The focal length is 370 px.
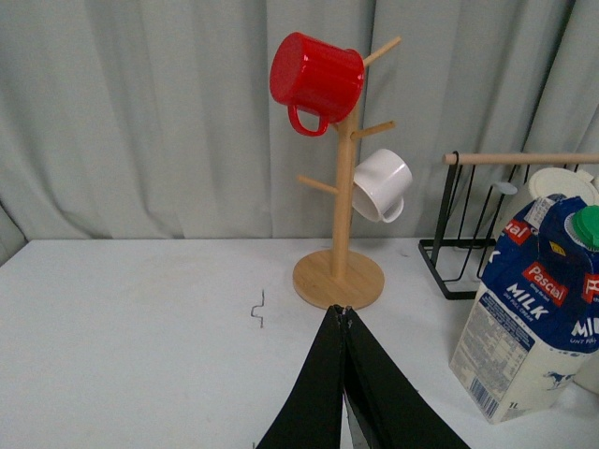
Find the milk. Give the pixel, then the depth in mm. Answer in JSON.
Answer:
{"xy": [533, 313], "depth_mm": 301}

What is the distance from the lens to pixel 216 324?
46.0cm

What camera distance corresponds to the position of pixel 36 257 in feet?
1.910

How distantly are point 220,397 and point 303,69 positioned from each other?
1.062 feet

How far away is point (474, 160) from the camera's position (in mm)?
462

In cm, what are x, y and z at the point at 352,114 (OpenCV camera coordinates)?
(5.7, -12.4, 40.0)

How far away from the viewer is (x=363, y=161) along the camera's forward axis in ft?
1.563

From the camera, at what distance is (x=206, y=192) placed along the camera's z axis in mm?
551

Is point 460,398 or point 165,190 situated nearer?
point 460,398

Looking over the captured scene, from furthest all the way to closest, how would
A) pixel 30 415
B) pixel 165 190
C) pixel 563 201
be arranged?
pixel 165 190
pixel 30 415
pixel 563 201

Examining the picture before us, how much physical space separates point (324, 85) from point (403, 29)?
6.45 inches

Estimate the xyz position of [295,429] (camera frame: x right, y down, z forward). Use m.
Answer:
(-0.001, 0.033, 0.061)

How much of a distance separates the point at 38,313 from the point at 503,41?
681 millimetres

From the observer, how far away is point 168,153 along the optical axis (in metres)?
0.509

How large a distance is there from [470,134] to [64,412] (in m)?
0.588

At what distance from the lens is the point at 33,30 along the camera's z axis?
16.71 inches

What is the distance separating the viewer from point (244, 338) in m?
0.442

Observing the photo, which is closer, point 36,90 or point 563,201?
point 563,201
